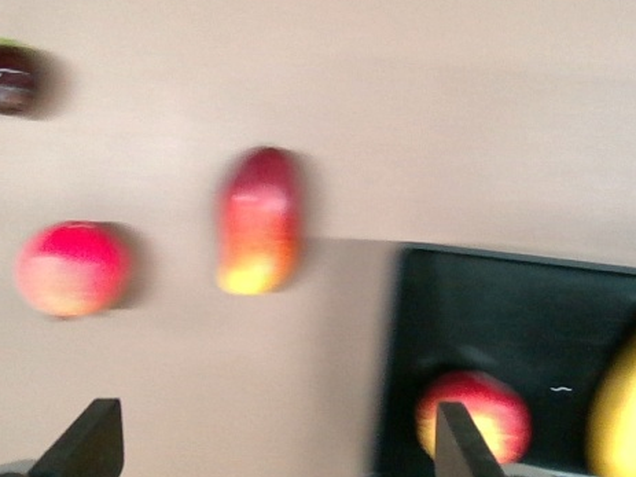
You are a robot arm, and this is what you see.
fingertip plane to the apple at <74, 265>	25.6 centimeters
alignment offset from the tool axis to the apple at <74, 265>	17.7 centimeters left / 0.9 centimeters up
